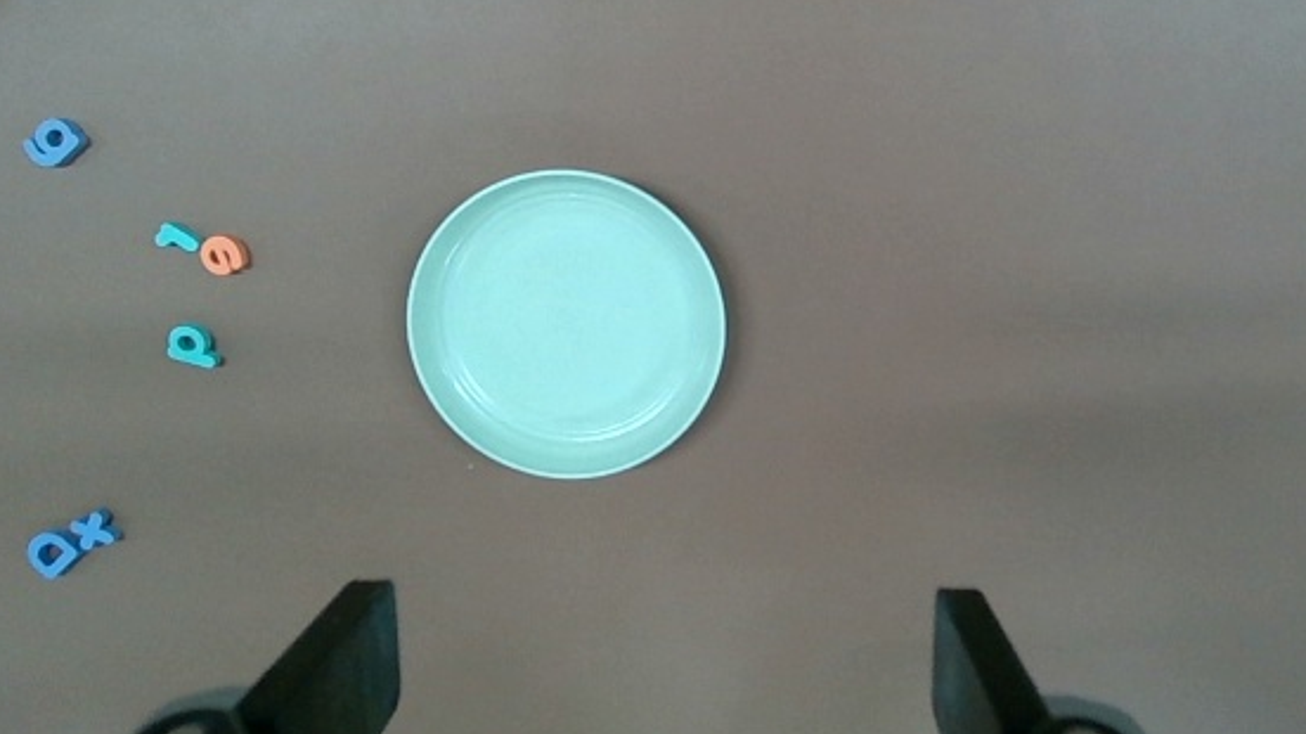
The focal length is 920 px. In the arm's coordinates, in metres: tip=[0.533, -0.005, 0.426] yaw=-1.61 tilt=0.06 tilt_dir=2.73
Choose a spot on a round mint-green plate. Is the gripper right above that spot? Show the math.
Round mint-green plate: at (569, 323)
Going straight down, the gripper lands at: (724, 254)
Offset right in the picture ≈ -0.100 m
Offset up in the picture ≈ -0.043 m
Picture right, in the arm's axes = (cos(yaw), sin(yaw)) = (cos(-1.61), sin(-1.61)) = (-0.039, -0.999)
Picture up, in the arm's axes = (-sin(yaw), cos(yaw)) = (0.999, -0.039)
Move = offset right · picture right + offset up · picture up = -0.100 · (-0.039, -0.999) + (-0.043) · (0.999, -0.039) = (-0.039, 0.102) m
Target = tip + move = (0.533, -0.005) + (-0.039, 0.102) = (0.494, 0.097) m
Length of the move = √((-0.039)² + 0.102²) = 0.109 m
Lined up (within 0.02 m)? 0.109 ≥ 0.02, so no
